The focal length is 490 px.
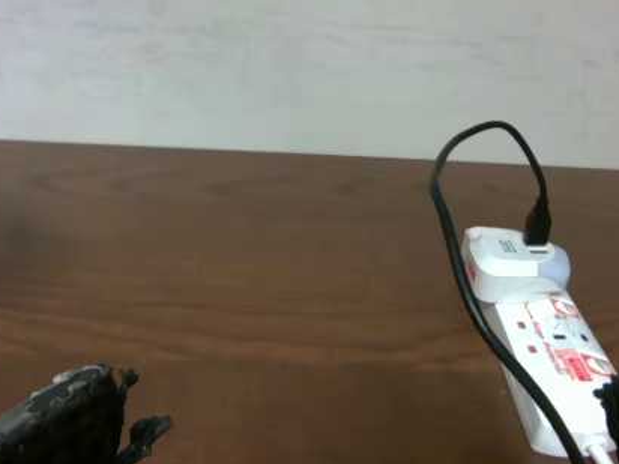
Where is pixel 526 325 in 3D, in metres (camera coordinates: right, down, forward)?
(0.145, 0.062, 0.311)

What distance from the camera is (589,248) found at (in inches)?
17.32

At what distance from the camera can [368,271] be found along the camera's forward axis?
1.320ft

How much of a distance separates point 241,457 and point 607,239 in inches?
15.65

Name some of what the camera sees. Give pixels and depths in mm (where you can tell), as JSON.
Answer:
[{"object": "white adapter", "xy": [513, 257], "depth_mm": 321}, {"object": "black cable", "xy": [448, 232]}, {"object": "socket", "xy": [552, 346], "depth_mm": 293}]

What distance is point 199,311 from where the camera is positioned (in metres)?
0.36

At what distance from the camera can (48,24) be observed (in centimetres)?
56.4

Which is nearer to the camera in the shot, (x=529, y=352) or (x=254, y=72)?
(x=529, y=352)

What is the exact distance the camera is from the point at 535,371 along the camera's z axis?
27.8 cm

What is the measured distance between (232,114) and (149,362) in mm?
360

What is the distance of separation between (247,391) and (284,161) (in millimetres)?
344

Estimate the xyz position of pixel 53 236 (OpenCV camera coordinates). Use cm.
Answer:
(-22.4, 0.4, 45.3)

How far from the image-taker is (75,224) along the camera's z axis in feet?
1.54

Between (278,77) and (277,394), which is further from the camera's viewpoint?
(278,77)

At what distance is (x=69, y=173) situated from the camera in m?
0.56

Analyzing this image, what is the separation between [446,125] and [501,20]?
5.17 inches

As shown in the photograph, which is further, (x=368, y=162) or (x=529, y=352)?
(x=368, y=162)

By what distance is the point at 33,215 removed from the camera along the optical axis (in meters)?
0.48
